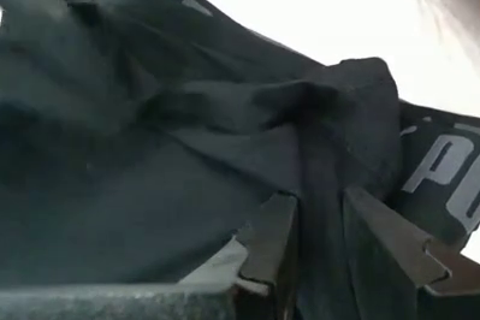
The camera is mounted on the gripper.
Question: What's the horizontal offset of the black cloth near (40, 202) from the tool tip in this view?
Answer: Left: 3.6 in.

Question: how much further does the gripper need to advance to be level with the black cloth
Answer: About 0.7 in.

